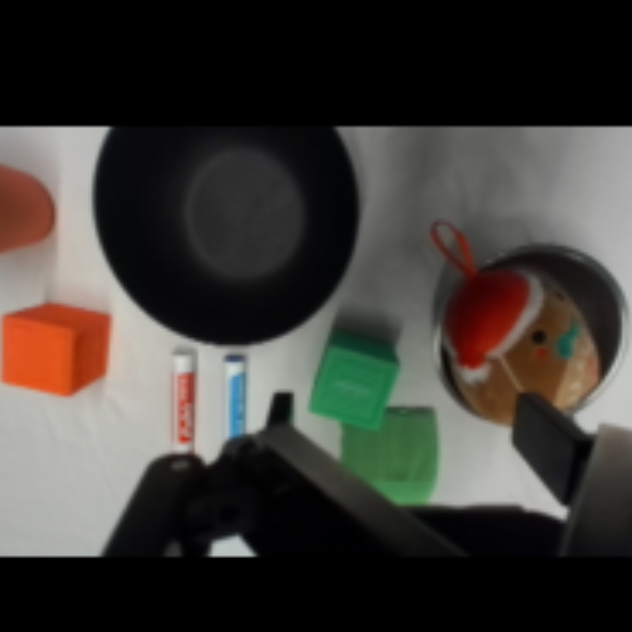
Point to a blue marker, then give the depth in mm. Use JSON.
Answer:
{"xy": [234, 394], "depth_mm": 341}

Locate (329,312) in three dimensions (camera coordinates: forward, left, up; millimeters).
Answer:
(337, -11, 2)

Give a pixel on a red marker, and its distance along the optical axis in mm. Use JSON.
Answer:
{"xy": [182, 397], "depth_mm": 345}

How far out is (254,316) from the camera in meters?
0.310

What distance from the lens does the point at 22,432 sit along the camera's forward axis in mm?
376

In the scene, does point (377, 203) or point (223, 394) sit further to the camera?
point (223, 394)

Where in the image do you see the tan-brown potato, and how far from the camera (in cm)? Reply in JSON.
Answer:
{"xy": [558, 360], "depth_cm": 23.4}

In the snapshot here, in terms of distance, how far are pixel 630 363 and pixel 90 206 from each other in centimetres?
44.8

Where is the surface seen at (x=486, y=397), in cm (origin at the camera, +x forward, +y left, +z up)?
(26.4, -11.1, -5.4)

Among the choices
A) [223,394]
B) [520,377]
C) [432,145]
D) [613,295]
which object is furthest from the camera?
[223,394]

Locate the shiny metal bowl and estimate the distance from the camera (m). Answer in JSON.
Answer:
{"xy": [606, 292], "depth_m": 0.277}

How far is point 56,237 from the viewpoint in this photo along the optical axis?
341mm

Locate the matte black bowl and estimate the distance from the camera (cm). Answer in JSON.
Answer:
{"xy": [230, 230], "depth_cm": 33.0}

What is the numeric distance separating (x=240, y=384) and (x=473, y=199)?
232mm

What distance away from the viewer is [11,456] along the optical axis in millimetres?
381

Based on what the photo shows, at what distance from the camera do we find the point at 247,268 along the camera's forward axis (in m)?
0.334

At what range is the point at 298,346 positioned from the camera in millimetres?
344

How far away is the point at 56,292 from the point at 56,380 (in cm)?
8.1

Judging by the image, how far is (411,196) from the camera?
12.46 inches

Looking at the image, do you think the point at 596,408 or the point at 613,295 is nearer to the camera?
the point at 613,295

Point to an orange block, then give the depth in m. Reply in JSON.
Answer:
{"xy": [56, 346], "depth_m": 0.306}

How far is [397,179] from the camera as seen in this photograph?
0.315 meters

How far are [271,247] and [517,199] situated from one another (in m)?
0.188
